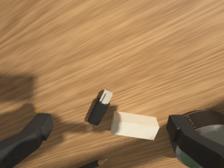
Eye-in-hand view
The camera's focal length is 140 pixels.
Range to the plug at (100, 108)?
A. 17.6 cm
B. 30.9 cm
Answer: A
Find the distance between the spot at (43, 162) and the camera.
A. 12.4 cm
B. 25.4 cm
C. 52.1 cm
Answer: B
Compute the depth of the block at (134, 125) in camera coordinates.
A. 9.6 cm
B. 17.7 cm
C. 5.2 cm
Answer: B
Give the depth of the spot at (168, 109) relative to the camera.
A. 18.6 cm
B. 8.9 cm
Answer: A
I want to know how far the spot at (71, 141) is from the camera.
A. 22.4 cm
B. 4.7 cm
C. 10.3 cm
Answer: A
